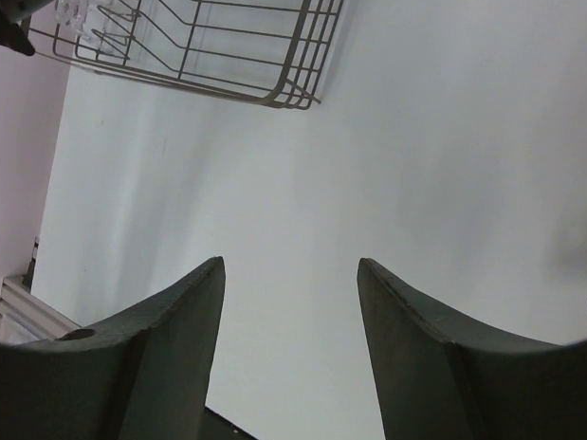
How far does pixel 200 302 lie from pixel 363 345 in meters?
0.313

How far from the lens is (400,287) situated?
0.354 ft

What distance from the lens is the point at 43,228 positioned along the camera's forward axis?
0.641 metres

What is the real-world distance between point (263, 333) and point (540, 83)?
376mm

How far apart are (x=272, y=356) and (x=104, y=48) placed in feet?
1.610

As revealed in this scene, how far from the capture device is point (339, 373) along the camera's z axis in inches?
15.69

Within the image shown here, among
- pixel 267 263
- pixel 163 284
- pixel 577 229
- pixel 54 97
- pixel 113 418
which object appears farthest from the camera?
pixel 54 97

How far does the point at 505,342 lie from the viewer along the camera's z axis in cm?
6.6

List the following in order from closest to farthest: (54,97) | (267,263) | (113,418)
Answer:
(113,418)
(267,263)
(54,97)

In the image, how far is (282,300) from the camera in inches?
16.93

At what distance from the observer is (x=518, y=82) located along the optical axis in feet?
1.067

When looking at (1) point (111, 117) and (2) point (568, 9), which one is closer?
(2) point (568, 9)

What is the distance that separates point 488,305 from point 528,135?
0.511 feet

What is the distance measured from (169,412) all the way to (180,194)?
44.0 centimetres

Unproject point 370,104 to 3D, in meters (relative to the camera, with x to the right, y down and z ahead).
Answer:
(0.080, -0.119, 0.384)

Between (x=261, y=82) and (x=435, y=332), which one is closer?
(x=435, y=332)

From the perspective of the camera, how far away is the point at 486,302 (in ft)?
1.102

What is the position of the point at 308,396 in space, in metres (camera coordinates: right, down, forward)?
(0.017, 0.199, 0.415)

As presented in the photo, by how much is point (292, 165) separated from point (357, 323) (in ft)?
0.615

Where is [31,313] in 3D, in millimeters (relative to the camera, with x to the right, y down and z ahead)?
(-461, 165, 645)

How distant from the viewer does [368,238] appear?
15.15 inches

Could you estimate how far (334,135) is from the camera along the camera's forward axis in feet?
1.318

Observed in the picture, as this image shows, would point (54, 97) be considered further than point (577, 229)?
Yes
